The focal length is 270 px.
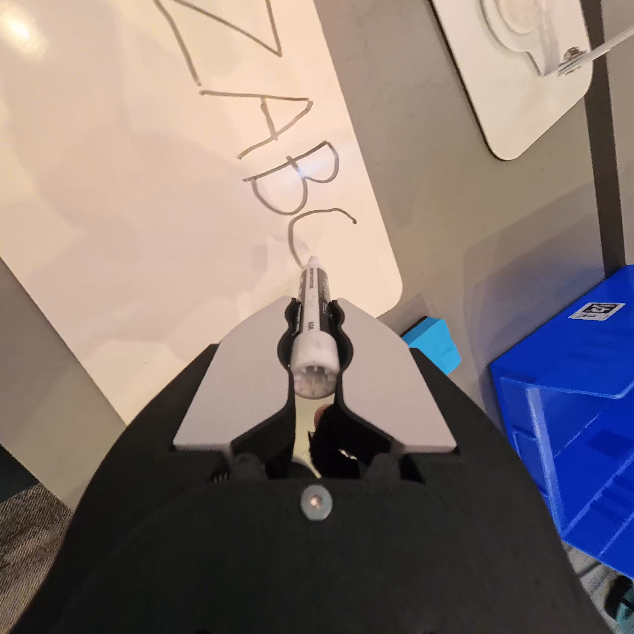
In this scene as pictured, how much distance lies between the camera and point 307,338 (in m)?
0.09

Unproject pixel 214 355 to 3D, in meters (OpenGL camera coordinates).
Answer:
(-0.034, -0.013, -0.089)

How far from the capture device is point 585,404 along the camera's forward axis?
361 mm

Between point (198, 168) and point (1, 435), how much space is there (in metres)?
0.19

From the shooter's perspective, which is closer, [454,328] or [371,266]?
[371,266]

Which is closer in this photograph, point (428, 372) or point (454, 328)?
point (428, 372)

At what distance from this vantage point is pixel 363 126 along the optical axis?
0.660 feet

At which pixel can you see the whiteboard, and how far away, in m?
[120,171], 0.152 m

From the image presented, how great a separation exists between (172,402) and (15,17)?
0.21 metres

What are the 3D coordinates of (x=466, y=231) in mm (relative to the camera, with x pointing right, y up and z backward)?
(142, 80, -252)

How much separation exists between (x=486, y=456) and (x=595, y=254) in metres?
0.42

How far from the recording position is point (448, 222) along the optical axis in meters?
0.24

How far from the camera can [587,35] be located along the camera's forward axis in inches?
10.74

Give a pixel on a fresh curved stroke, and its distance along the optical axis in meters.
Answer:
(291,236), 0.193 meters

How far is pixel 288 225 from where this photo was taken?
191mm

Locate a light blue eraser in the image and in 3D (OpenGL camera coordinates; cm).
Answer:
[434,343], at (10.1, -2.3, -22.8)

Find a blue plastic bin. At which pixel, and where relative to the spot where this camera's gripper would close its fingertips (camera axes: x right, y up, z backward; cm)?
(566, 411), offset (32.5, -13.2, -20.2)

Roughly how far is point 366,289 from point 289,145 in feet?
0.39

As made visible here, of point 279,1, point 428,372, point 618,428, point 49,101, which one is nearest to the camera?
point 428,372

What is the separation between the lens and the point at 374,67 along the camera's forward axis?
198 mm

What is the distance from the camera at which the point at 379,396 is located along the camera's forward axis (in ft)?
0.25
